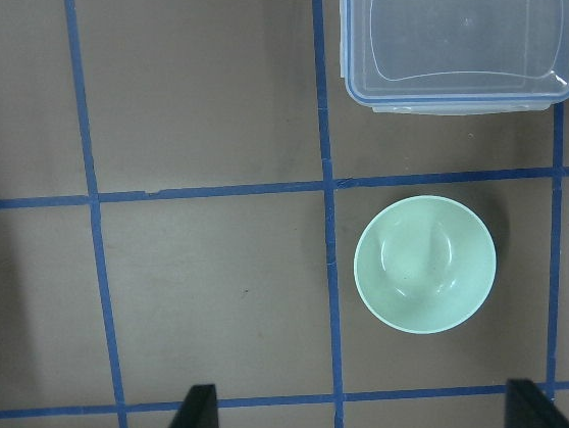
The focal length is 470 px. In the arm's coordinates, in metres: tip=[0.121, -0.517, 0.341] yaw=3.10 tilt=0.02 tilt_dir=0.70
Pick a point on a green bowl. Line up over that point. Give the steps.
Green bowl: pixel (424, 263)
Going straight down, the gripper lands at: (339, 242)
Error right in the picture ≈ 0.090 m
Error up in the picture ≈ -0.022 m
Picture right, in the arm's axes = (cos(yaw), sin(yaw)) = (cos(3.10), sin(3.10)) = (-0.999, 0.042)
Picture up, in the arm's axes = (-sin(yaw), cos(yaw)) = (-0.042, -0.999)
Move = error right · picture right + error up · picture up = 0.090 · (-0.999, 0.042) + (-0.022) · (-0.042, -0.999) = (-0.089, 0.026) m
Target = tip + move = (0.121, -0.517) + (-0.089, 0.026) = (0.032, -0.491) m
Length of the move = √((-0.089)² + 0.026²) = 0.093 m
Lined up to begin with (within 0.02 m)? 0.093 ≥ 0.02, so no
